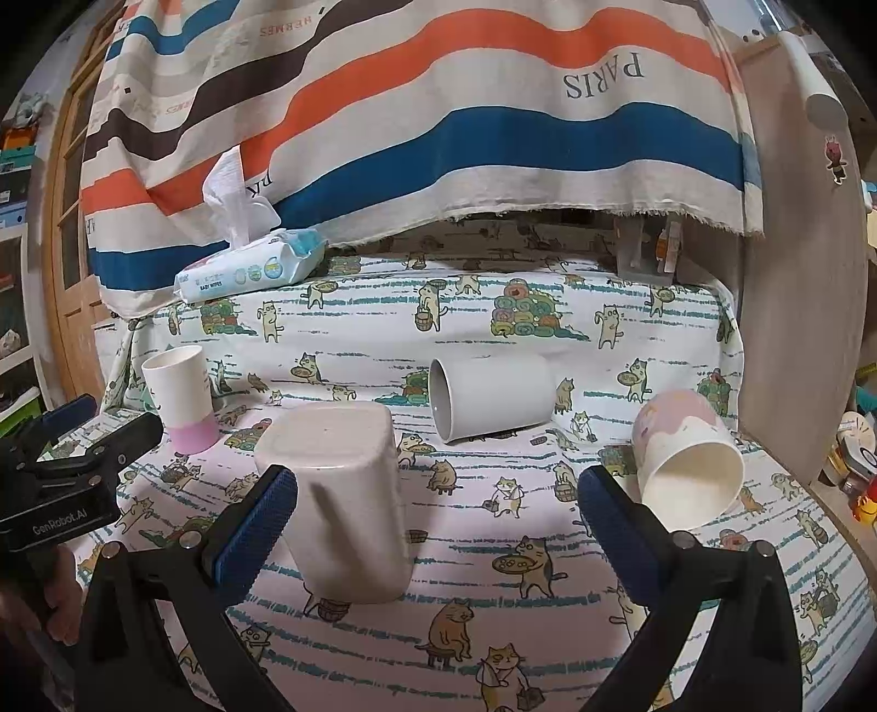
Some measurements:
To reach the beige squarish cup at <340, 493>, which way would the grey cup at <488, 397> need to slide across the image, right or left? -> left
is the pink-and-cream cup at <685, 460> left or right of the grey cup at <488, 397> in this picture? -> right
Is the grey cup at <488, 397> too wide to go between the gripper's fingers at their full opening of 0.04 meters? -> yes
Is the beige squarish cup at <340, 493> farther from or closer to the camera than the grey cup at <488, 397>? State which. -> closer
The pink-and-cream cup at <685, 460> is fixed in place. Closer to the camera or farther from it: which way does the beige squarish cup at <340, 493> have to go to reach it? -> farther
